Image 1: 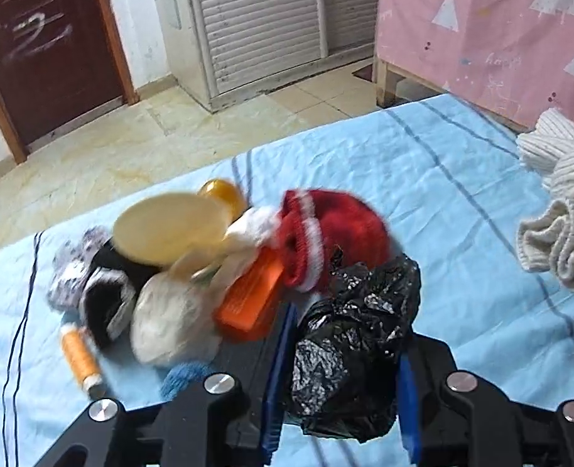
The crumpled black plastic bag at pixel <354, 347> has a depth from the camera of 9.3 centimeters.
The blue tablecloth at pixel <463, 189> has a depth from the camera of 28.9 centimeters.
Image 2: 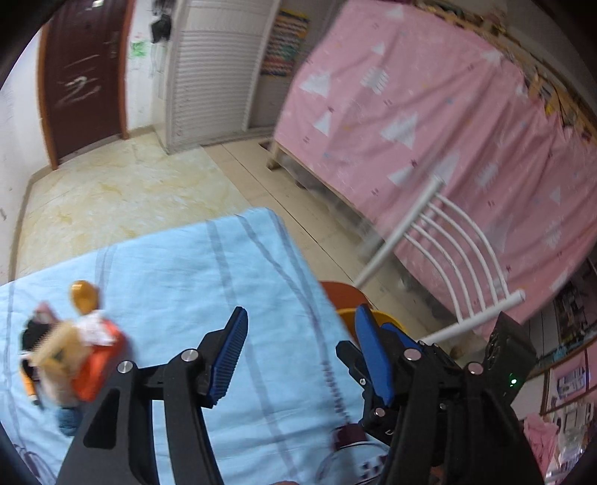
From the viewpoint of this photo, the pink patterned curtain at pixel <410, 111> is 92.4 centimeters away.
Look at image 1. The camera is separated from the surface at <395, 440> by 17.0 centimeters.
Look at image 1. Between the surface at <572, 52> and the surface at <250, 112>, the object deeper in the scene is the surface at <250, 112>.
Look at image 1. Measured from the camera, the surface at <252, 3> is 168.8 centimeters away.
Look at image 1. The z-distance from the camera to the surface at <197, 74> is 185.2 centimeters.
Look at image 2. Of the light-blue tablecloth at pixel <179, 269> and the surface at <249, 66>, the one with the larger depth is the surface at <249, 66>.
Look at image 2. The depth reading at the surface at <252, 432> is 16.6 centimeters.
